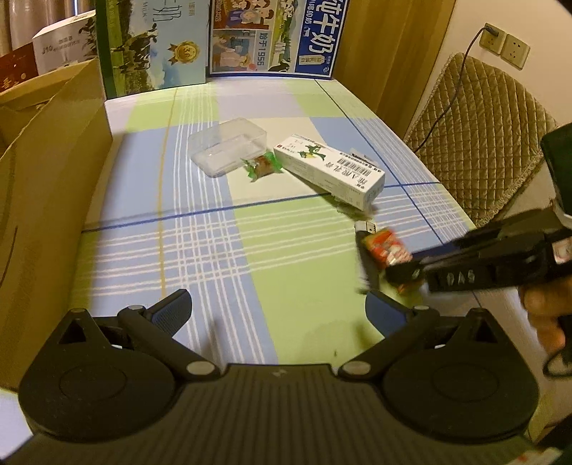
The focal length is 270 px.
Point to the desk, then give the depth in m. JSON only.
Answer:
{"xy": [272, 250], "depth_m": 0.242}

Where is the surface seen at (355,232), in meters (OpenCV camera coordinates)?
(0.079, 0.007, 0.269)

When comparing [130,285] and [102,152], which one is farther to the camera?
[102,152]

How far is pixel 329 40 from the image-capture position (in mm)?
468

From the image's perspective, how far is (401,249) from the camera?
0.744 ft

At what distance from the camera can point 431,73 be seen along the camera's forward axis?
72.0cm

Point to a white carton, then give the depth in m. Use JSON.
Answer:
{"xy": [331, 170], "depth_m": 0.259}

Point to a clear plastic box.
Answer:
(229, 147)

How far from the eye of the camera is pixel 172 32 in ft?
1.14

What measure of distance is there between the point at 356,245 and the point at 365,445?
9.19 inches

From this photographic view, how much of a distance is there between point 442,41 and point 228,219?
0.94m

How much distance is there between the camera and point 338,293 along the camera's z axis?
22.2cm

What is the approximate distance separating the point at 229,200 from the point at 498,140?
2.389ft

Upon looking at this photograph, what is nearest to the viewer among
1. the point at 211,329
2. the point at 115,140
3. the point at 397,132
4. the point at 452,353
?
the point at 452,353

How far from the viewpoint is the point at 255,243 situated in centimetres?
24.5

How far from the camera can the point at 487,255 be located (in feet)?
0.40

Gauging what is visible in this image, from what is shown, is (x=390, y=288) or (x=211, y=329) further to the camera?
(x=390, y=288)

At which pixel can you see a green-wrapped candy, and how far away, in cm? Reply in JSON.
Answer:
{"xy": [263, 165], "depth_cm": 29.8}

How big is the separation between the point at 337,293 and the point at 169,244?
0.16m

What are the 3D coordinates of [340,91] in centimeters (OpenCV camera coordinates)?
(13.0, -28.9, 51.2)

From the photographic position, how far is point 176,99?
40.6 cm
